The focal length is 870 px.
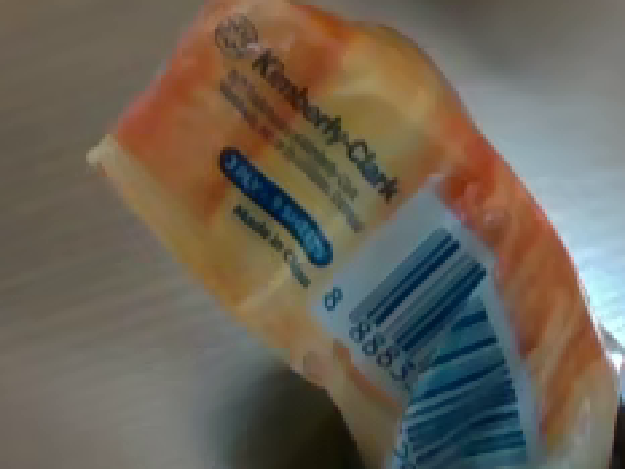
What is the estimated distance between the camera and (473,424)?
0.262 feet

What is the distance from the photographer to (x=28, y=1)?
19.5cm

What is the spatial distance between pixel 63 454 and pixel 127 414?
2.0 centimetres

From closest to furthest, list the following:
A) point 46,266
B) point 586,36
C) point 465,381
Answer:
point 465,381 → point 586,36 → point 46,266

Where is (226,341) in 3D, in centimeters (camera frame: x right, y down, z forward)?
(-1.9, 2.5, 21.7)

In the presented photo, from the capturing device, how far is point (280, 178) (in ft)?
0.28

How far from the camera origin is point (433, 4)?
18.3cm

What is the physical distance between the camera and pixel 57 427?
0.23 meters

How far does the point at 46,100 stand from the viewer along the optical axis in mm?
202

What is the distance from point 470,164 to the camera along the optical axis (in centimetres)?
8.5

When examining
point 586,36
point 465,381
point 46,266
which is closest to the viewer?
point 465,381

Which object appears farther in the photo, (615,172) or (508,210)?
(615,172)

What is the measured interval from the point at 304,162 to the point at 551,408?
0.03 m

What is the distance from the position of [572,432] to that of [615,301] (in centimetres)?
13.1

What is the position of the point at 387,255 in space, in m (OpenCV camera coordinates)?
(0.007, 0.002, 0.083)

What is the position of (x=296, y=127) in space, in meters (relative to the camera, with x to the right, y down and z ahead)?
(-0.001, -0.010, 0.084)

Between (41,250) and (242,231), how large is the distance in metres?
0.14

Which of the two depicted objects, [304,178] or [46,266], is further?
[46,266]

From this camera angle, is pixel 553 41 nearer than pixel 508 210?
No

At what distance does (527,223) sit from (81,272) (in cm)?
14.8

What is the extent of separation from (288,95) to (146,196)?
1.8 cm

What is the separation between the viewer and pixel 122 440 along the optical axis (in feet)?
0.75

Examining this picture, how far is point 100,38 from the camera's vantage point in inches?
7.69
